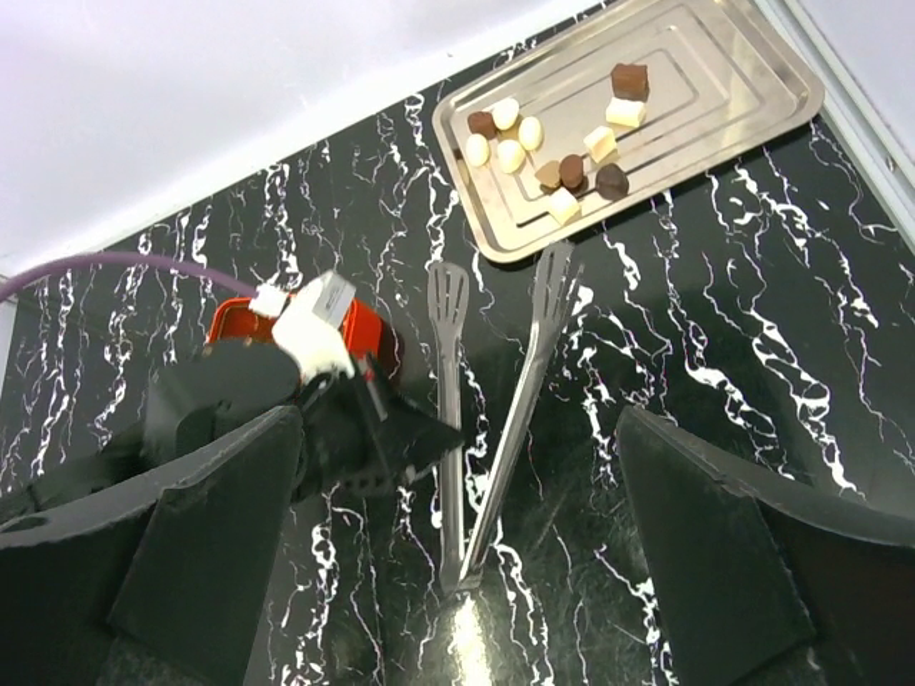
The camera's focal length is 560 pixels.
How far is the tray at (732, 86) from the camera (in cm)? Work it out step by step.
True span ≈ 35.2 cm
Edges: (457, 187), (775, 31)
Apparent span = √((775 − 457)² + (187 − 31)²) = 354 px
Depth = focal length × true span ÷ apparent span = 560 × 35.2 ÷ 354 = 55.7 cm
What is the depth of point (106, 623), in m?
0.071
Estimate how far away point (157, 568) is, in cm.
8.2
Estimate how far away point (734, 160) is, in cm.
52.2
